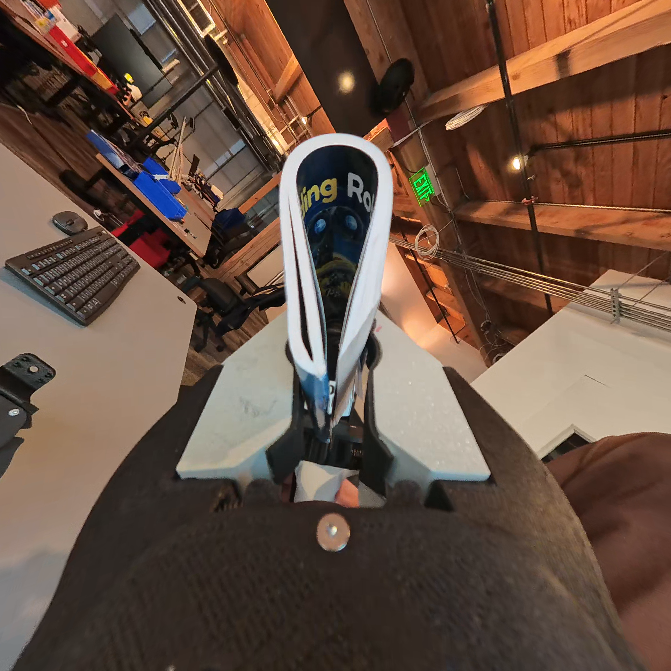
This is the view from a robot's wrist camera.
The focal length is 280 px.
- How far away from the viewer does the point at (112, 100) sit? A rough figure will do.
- 151 in
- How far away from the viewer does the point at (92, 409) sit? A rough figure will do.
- 17 in
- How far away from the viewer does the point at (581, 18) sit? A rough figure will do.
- 68 in
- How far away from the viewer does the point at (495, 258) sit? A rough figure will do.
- 158 in
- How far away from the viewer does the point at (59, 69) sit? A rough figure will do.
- 121 in
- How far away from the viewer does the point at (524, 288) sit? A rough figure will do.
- 146 in
